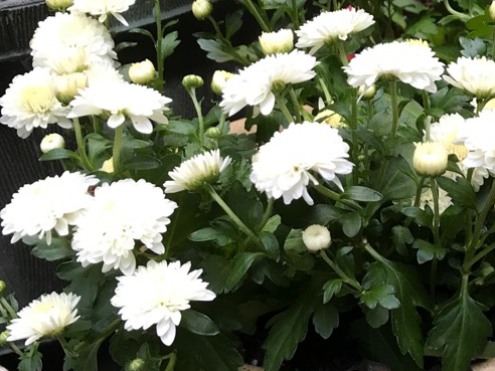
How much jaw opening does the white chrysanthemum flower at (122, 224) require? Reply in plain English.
That'd be about 70mm.
